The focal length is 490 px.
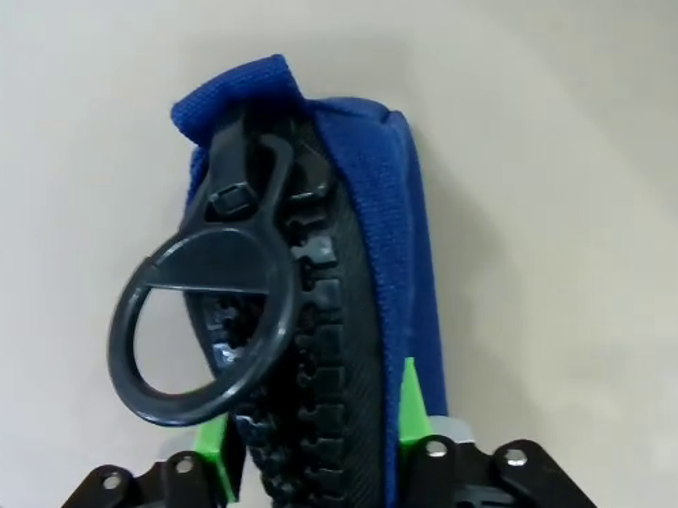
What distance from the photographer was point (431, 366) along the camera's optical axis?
166 millimetres

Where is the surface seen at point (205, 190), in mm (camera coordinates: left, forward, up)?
(25, 91, 12)

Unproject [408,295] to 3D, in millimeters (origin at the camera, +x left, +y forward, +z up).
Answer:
(-15, 107, -9)

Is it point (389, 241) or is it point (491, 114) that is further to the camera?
point (491, 114)

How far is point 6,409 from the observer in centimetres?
21.0

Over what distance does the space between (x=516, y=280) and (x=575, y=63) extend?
87 millimetres

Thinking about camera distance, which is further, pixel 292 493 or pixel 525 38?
pixel 525 38

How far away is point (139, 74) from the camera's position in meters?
0.164

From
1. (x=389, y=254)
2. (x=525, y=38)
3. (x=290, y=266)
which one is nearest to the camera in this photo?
(x=290, y=266)

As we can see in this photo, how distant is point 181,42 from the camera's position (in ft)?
0.528

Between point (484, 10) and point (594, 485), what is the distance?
0.234 meters

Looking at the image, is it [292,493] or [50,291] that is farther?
[50,291]

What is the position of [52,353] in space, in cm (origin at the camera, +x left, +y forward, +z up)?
(13.2, 19.9, -4.6)

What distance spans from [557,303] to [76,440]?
0.235 meters

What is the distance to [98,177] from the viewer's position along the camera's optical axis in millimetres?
175

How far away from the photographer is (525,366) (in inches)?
7.74

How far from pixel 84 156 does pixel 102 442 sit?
0.139 metres

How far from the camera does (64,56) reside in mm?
161

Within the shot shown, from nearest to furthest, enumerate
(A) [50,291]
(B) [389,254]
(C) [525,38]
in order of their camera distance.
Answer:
(B) [389,254] < (C) [525,38] < (A) [50,291]

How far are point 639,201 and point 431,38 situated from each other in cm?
10.6

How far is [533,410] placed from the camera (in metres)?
0.203

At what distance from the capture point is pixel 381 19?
0.159 metres
